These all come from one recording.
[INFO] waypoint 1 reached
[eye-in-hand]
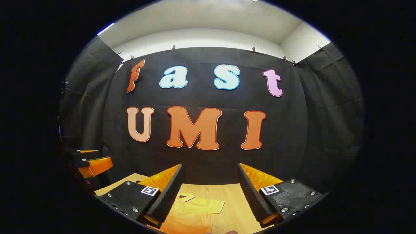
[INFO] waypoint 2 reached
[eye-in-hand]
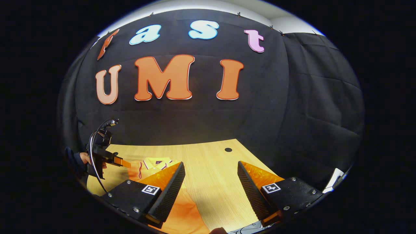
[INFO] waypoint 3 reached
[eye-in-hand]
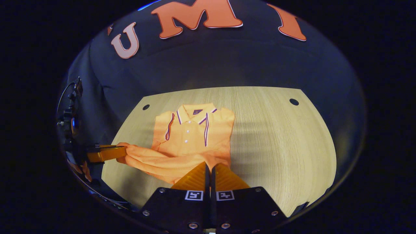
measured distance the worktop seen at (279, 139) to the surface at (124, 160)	457 millimeters.
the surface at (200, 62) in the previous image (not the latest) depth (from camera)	525 millimeters.
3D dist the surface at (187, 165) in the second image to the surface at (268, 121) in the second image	759 millimeters.
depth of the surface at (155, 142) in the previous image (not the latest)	684 millimeters.
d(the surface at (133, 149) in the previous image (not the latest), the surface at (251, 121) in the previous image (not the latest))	953 millimeters.
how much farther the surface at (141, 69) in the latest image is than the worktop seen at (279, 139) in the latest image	192 millimeters.
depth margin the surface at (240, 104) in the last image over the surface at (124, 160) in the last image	249 millimeters.
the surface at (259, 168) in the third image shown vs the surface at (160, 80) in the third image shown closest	The surface at (259, 168) in the third image shown.
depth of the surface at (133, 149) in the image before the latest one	597 millimeters.
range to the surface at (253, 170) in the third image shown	228 millimeters.
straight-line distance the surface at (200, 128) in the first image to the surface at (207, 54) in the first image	705 millimeters.
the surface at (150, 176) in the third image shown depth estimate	248 millimeters.
